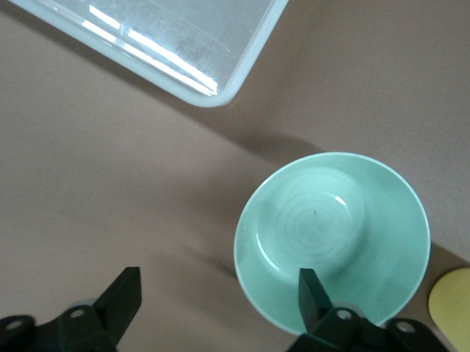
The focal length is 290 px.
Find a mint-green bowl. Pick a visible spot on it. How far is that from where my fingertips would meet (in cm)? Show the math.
Where the fingertips would meet: pixel (219, 286), depth ~ 16.4 cm
Mint-green bowl: pixel (336, 214), depth ~ 21.7 cm
Ahead = object depth - fingertip depth = 21.7 - 16.4 = 5.3 cm
Right of the fingertips ~ 8.6 cm
Down from the fingertips ~ -3.5 cm
Distance = sqrt(ahead**2 + right**2 + down**2) = sqrt(5.3**2 + 8.6**2 + (-3.5)**2) = 10.7 cm
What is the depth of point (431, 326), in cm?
23.2
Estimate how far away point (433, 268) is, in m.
0.23
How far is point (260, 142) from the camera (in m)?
0.21
